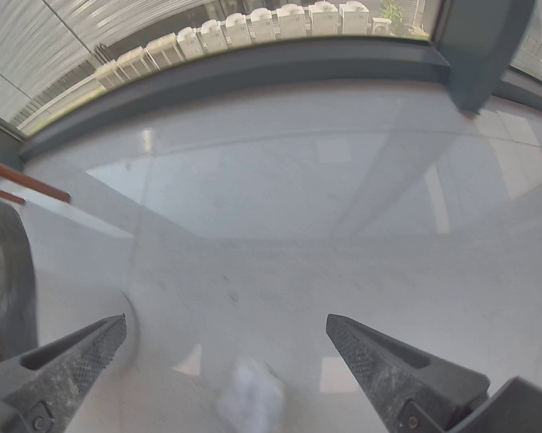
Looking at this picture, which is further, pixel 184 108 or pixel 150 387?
pixel 184 108

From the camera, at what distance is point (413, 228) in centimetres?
29.3

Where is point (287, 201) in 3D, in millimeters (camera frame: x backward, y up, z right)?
(-326, 23, 25)

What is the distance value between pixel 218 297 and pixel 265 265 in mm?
83

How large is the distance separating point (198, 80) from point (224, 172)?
215 millimetres

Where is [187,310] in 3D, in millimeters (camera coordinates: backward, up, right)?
(-285, -143, -121)

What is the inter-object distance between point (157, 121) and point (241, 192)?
298mm

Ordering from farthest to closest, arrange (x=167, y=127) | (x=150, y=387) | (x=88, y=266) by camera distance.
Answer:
(x=167, y=127), (x=88, y=266), (x=150, y=387)

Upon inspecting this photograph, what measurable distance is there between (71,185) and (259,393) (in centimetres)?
64.3

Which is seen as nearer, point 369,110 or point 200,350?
point 200,350

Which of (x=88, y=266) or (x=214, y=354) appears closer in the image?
(x=214, y=354)

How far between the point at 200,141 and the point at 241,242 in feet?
0.728

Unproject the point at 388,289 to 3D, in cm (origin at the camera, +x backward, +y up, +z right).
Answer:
(-27.1, -9.7, 16.4)

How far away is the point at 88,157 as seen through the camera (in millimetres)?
428

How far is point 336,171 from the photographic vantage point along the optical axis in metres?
0.334

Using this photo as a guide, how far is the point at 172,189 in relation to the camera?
1.173 ft

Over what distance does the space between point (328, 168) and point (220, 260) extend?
22.2cm

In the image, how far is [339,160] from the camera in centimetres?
33.9

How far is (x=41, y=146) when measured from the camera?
0.445 metres

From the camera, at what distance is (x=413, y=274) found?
0.273 metres

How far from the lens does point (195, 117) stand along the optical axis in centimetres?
41.1

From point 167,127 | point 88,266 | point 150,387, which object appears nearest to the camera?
point 150,387

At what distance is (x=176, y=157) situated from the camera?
0.382m
